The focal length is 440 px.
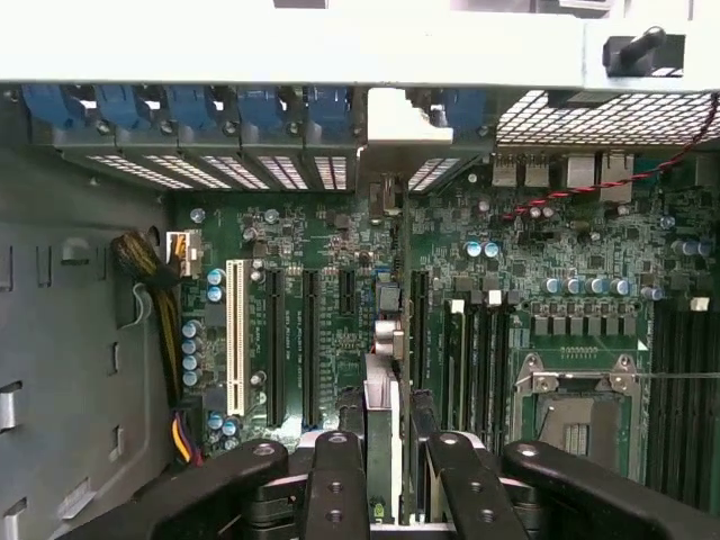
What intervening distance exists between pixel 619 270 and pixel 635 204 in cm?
4.0

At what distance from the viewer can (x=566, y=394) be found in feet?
0.845

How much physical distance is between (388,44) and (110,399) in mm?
183

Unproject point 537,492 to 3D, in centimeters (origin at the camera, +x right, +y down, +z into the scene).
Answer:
(3.9, 4.7, 9.5)

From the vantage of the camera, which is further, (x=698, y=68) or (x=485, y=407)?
(x=485, y=407)

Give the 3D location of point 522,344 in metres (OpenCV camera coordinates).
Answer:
(0.095, 0.040, 0.257)

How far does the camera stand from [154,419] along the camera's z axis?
0.777 ft

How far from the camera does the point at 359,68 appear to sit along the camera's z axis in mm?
101

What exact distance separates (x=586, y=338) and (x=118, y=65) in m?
0.260

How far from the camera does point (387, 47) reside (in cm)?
10.1

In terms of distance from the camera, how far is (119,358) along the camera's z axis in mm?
201

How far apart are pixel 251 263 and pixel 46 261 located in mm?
110

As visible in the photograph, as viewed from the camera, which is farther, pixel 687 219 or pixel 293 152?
pixel 687 219

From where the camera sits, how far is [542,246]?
0.255 m

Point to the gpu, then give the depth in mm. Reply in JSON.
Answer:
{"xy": [383, 359], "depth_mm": 155}

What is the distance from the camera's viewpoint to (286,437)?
25.5 centimetres

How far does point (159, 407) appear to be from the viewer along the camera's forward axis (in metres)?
0.241

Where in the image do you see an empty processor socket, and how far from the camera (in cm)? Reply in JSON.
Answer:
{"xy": [579, 412], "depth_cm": 25.8}

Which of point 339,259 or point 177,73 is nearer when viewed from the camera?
point 177,73
